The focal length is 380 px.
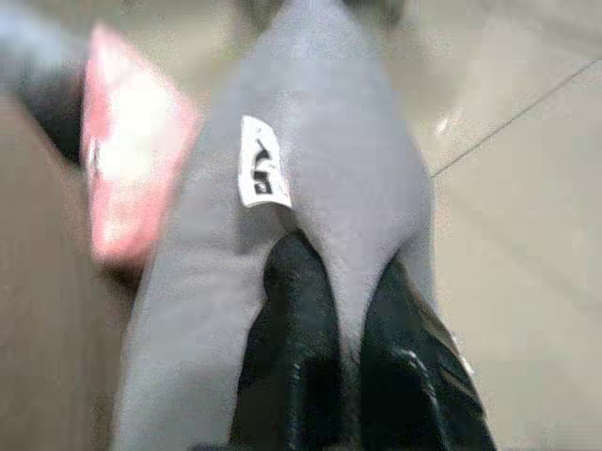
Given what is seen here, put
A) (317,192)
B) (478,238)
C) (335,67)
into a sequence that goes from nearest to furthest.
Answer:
(317,192)
(335,67)
(478,238)

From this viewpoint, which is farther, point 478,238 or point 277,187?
point 478,238

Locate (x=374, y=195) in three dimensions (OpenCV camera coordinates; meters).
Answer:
(0.016, -0.007, 0.086)

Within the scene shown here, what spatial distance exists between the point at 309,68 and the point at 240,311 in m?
0.089

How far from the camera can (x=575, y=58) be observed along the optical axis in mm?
928

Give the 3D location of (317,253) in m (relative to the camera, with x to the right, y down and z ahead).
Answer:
(0.003, 0.005, 0.073)

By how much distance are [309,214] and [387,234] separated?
1.6 centimetres

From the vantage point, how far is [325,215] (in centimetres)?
7.8

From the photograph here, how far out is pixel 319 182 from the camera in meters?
0.086

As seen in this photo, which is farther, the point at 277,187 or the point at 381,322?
the point at 277,187

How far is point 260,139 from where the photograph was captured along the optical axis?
106 millimetres

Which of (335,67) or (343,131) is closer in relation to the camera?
(343,131)

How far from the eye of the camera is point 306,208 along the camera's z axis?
0.268ft

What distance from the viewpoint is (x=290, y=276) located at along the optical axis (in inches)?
2.61

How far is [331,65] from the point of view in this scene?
0.139m

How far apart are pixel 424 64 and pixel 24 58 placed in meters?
0.808

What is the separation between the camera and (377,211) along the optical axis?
8.2 centimetres

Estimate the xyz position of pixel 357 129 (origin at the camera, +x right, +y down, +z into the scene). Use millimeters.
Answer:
(15, -27, 107)

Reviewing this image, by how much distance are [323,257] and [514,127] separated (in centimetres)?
87.5

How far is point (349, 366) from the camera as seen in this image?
0.061 m

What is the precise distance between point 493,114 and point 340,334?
89.1cm

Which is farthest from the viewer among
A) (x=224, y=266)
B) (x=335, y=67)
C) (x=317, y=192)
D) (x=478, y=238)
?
(x=478, y=238)
